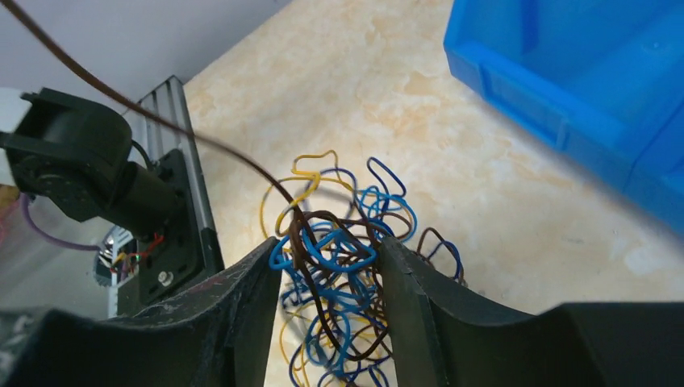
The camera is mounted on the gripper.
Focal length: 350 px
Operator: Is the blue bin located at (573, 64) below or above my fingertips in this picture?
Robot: Above
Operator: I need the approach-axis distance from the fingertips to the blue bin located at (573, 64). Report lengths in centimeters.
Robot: 16.5 cm
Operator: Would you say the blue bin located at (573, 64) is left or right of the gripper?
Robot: Right
